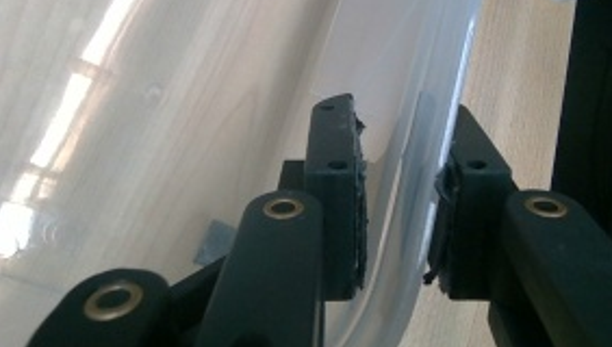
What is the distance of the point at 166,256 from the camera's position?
0.161 m

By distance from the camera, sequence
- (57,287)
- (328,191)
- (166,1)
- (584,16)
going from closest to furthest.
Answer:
(328,191) < (57,287) < (166,1) < (584,16)

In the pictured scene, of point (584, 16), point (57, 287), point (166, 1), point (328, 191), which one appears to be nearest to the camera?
point (328, 191)

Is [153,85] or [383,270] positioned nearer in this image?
[383,270]

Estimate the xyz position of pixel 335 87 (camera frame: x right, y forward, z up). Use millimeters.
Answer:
(12, 181, 33)

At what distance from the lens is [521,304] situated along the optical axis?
2.93 inches

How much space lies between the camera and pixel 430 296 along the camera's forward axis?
169 millimetres

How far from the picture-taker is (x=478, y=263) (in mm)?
84

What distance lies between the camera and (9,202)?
0.524ft

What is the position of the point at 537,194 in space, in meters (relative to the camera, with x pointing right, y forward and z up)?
(0.039, 0.077, -0.004)

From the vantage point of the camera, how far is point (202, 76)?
0.176 meters

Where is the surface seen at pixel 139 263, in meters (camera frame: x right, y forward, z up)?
(-0.053, 0.160, -0.029)

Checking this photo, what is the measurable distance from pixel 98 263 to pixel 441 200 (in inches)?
4.68

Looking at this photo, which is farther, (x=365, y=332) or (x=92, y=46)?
(x=92, y=46)

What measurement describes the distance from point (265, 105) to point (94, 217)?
6.9 centimetres

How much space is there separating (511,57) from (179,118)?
0.140 metres

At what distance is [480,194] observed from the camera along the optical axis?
0.265 ft

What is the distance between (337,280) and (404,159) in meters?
0.026

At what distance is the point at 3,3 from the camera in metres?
0.173

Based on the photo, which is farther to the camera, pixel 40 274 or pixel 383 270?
pixel 40 274

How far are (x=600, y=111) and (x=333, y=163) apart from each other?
0.681ft

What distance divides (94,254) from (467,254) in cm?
12.3

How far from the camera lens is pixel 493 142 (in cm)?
18.6
